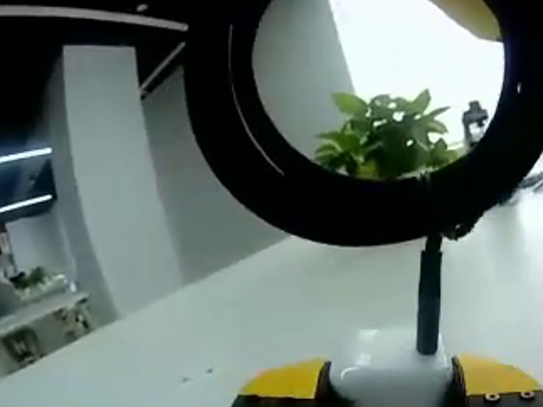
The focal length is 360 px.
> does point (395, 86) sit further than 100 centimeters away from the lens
yep
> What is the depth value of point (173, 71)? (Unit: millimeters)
3588 millimeters.
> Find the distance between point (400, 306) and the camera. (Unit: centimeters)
Approximately 37.8 centimeters.
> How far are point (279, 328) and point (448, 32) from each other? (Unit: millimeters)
Just about 2167 millimeters.
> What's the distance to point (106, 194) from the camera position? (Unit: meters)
Estimated at 2.435 meters.
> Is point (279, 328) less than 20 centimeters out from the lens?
nope
